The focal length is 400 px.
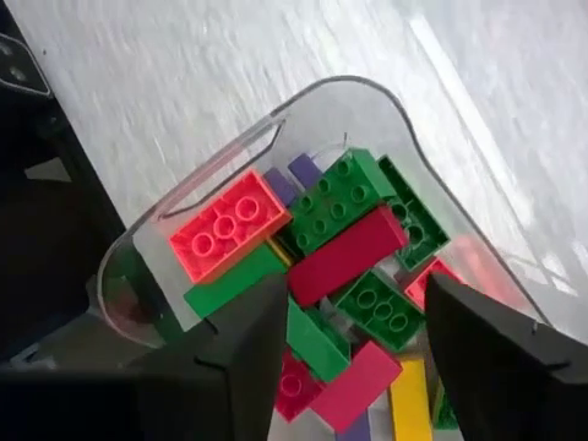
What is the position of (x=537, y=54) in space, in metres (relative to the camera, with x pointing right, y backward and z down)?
(0.167, -0.262, -0.114)

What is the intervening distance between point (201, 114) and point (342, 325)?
176 mm

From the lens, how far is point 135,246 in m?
0.302

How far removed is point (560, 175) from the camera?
26.5cm

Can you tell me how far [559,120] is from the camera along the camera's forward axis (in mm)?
263

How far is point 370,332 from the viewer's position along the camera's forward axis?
250 mm

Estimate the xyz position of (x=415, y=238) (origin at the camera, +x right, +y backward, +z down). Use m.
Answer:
(0.074, -0.236, 0.011)

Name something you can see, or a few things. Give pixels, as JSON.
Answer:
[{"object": "clear tray", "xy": [333, 91]}]

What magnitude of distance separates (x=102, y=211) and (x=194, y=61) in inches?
5.04

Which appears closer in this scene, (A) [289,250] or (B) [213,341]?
(B) [213,341]

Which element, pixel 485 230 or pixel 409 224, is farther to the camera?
pixel 485 230

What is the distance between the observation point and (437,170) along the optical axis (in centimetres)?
27.4

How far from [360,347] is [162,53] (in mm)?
246

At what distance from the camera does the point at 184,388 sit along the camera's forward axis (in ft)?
0.154

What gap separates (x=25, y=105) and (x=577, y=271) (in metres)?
0.397

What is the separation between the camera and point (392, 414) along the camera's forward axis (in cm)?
27.4

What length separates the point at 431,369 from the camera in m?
0.273
